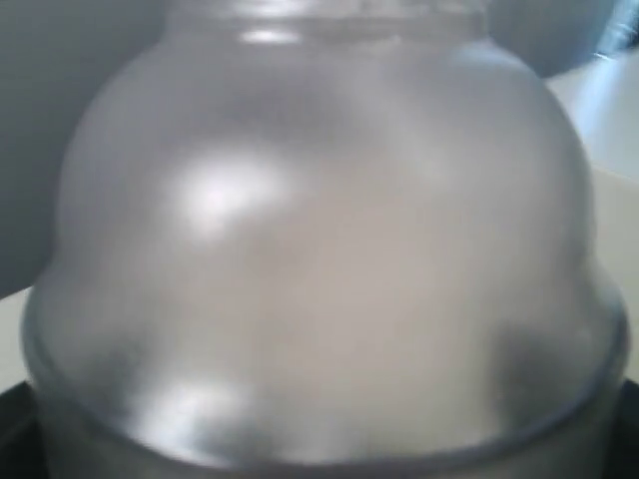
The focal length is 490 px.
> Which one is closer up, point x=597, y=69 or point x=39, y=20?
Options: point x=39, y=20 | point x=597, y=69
point x=39, y=20
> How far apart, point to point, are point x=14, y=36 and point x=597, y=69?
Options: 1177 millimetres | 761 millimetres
1177 millimetres
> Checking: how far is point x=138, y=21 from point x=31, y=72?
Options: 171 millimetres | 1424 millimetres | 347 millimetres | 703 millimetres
171 millimetres
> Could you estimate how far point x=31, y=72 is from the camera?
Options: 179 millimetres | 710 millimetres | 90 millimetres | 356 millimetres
710 millimetres
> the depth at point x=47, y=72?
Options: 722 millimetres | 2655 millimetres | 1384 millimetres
722 millimetres
